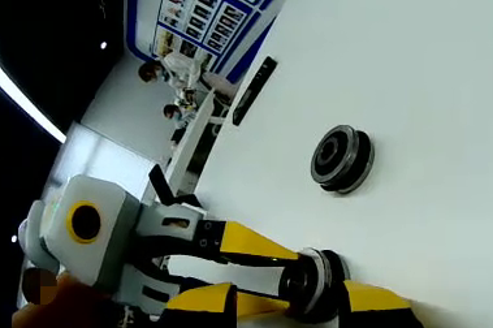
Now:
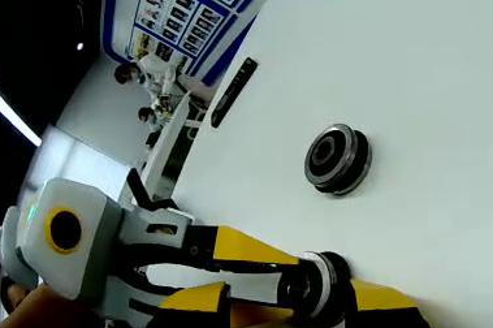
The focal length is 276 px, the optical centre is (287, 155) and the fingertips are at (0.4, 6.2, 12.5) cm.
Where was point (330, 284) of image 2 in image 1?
[325, 281]
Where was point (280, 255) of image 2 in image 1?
[282, 250]
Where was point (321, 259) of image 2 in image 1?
[319, 256]
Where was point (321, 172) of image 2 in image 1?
[325, 171]
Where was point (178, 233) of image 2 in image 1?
[190, 227]
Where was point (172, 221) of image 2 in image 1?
[185, 216]
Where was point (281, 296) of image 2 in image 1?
[282, 289]
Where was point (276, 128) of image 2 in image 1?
[290, 127]
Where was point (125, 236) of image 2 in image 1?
[142, 228]
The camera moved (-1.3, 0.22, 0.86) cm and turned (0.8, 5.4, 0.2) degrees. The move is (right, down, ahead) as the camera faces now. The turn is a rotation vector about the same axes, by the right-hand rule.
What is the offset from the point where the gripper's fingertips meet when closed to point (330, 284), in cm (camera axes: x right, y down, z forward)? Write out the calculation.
Match in image 1: (325, 281)
Lens distortion: large, but it has little effect on this depth
Corrected for the turn = (325, 281) rotated by (-0.8, -5.4, -0.2) degrees = (299, 284)
Shift in x = 299 - 330 = -31 px
Pixels from centre = 299 - 287 = 12 px
Depth = (focal length · move right - pixels from centre · move ahead) / shift = (276 · (-1.3) - 12 · 0.86) / (-31) = (-358.8 - 10.32) / (-31) = -369.12 / (-31) = 11.9 cm
Right of the camera ≈ 2.0 cm
Down from the camera ≈ 6.1 cm
From the fingertips = (right, down, depth) - fingertips = (2.0, 6.1, 11.9) - (0.4, 6.2, 12.5) = (1.6, -0.1, -0.6) cm
Between the fingers? yes
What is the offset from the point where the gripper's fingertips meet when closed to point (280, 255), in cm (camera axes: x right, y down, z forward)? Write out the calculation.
Match in image 1: (282, 250)
Lens distortion: small
Corrected for the turn = (282, 250) rotated by (-0.8, -5.4, -0.2) degrees = (256, 255)
Shift in x = 256 - 280 = -24 px
Pixels from centre = 256 - 287 = -31 px
Depth = (focal length · move right - pixels from centre · move ahead) / shift = (276 · (-1.3) - (-31) · 0.86) / (-24) = (-358.8 - (-26.66)) / (-24) = -332.14 / (-24) = 13.8 cm
Right of the camera ≈ -0.4 cm
Down from the camera ≈ 5.2 cm
From the fingertips = (right, down, depth) - fingertips = (-0.4, 5.2, 13.8) - (0.4, 6.2, 12.5) = (-0.8, -1.0, 1.3) cm
Between the fingers? maybe
